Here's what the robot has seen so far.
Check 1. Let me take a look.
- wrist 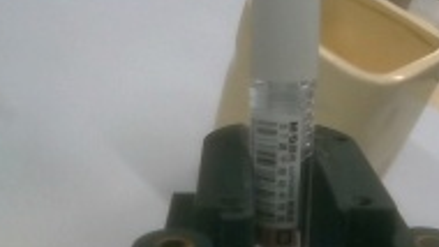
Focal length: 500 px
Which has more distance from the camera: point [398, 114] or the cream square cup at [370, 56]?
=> the cream square cup at [370, 56]
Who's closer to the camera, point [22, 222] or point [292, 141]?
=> point [292, 141]
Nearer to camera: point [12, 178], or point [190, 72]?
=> point [12, 178]
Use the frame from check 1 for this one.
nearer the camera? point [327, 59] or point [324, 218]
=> point [324, 218]
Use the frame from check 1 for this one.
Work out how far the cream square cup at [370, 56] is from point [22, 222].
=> 0.200m
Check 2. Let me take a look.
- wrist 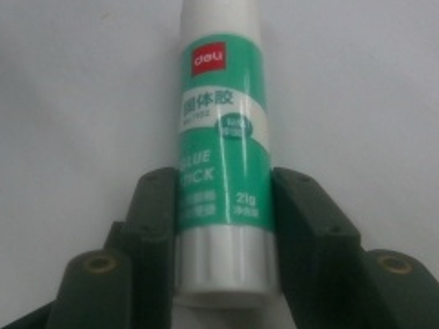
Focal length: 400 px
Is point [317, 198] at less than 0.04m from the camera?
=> no
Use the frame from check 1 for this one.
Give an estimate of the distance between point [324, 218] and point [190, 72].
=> 0.302m
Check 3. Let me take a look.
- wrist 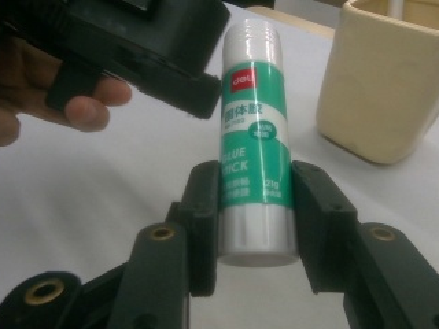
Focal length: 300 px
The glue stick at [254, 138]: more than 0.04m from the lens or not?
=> yes
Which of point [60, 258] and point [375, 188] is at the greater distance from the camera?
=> point [375, 188]
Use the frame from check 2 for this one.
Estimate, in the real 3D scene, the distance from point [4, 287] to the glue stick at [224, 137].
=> 0.072m
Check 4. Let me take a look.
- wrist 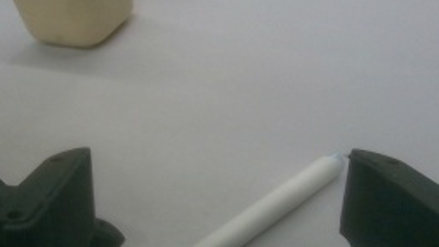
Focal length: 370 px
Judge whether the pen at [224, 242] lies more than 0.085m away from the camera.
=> yes
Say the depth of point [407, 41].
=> 0.297m
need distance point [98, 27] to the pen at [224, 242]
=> 0.225m
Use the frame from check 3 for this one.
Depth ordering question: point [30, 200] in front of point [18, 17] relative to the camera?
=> no
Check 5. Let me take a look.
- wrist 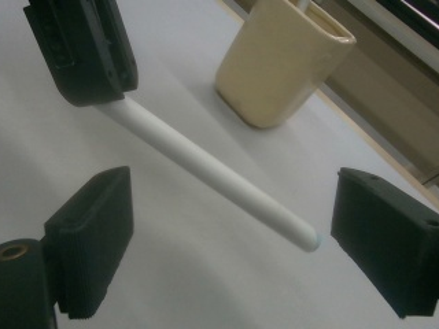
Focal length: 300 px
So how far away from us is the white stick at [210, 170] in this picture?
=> 0.134m
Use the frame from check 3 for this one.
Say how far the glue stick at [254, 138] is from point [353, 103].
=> 0.177m
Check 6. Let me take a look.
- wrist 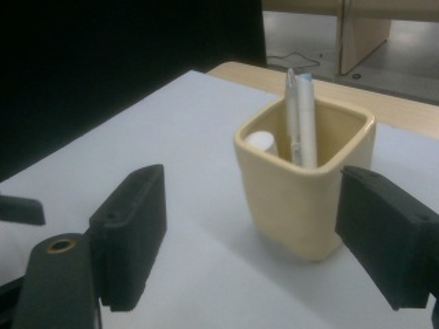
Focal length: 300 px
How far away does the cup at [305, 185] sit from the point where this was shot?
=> 0.188m
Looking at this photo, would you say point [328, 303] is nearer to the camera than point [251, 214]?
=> yes
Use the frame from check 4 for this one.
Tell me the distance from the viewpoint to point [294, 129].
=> 0.231m
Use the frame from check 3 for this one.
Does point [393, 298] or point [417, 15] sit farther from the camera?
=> point [417, 15]
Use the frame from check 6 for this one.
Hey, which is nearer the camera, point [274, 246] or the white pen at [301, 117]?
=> the white pen at [301, 117]
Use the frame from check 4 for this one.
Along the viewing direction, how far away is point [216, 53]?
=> 0.304m
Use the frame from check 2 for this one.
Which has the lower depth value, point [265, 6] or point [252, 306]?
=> point [252, 306]
